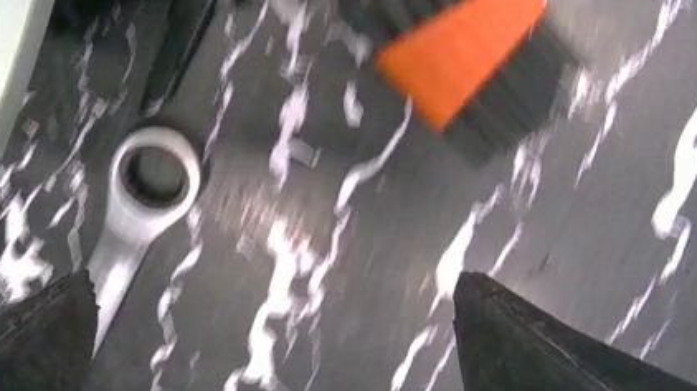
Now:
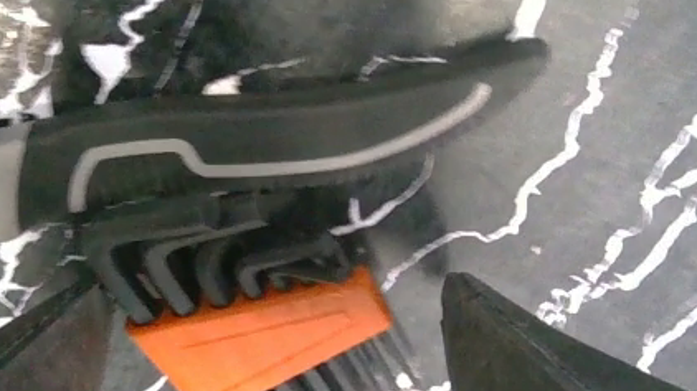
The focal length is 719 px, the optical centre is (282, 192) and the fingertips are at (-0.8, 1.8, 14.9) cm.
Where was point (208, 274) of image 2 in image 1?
out of view
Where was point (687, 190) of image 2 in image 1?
out of view
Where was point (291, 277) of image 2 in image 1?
out of view
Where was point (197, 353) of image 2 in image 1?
[422, 59]
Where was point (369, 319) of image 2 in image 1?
[531, 3]
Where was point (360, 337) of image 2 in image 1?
[529, 21]
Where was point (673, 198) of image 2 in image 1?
out of view
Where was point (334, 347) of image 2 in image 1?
[513, 34]
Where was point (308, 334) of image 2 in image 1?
[491, 25]
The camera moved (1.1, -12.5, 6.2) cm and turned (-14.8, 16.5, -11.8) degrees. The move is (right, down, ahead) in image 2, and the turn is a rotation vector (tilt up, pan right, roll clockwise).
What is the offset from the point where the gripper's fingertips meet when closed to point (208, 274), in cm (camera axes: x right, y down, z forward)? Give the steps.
Match in image 1: out of view, so can't triangulate
Estimated depth ≈ 13.6 cm
Right of the camera = (x - centre x) * depth / focal length = (208 - 282) * 13.6 / 719 = -1.4 cm
Down from the camera = (y - centre y) * depth / focal length = (274 - 192) * 13.6 / 719 = 1.6 cm
From the fingertips = (right, down, depth) - fingertips = (-1.4, 1.6, 13.6) - (-0.8, 1.8, 14.9) = (-0.6, -0.2, -1.3) cm
Would closing now pinch that exact spot? maybe
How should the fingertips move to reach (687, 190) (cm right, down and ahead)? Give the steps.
Match in image 1: out of view, so can't triangulate
Estimated depth ≈ 14.9 cm
Right of the camera = (x - centre x) * depth / focal length = (687 - 282) * 14.9 / 719 = 8.4 cm
Down from the camera = (y - centre y) * depth / focal length = (190 - 192) * 14.9 / 719 = 0.0 cm
From the fingertips = (right, down, depth) - fingertips = (8.4, 0.0, 14.9) - (-0.8, 1.8, 14.9) = (9.2, -1.8, 0.0) cm
Would closing now pinch that exact spot? no
